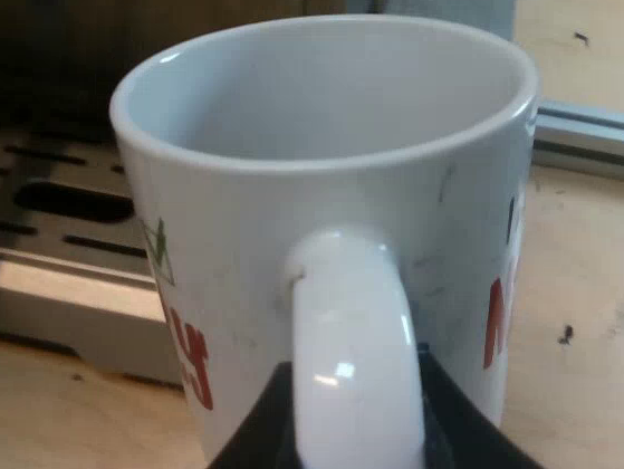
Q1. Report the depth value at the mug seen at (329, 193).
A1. It's 4.1 in away.

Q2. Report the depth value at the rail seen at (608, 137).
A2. It's 16.1 in away.

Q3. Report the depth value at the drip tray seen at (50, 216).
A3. It's 12.3 in away.

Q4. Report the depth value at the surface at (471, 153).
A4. It's 4.4 in away.

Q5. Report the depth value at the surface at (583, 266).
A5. It's 14.9 in away.

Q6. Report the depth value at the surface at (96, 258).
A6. It's 11.6 in away.

